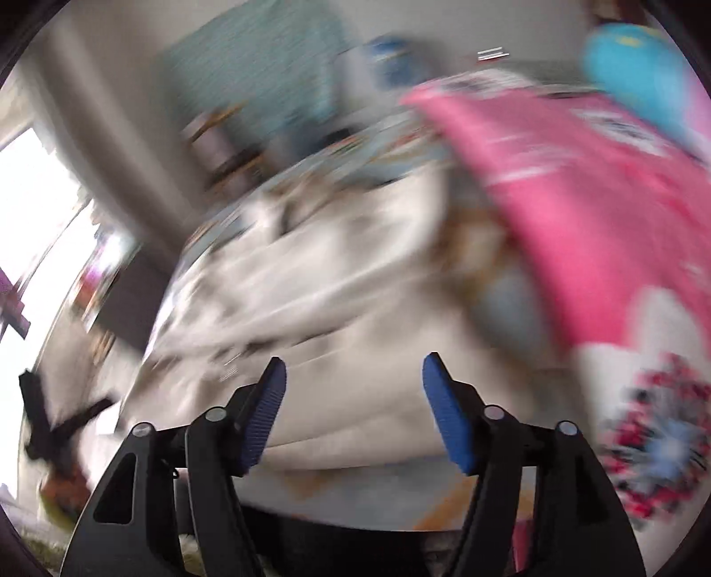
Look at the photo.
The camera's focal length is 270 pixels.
> Which has the larger depth value, the pink blanket located at (578, 209) or the spot at (273, 251)?
The spot at (273, 251)
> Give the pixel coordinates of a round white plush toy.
Not in frame
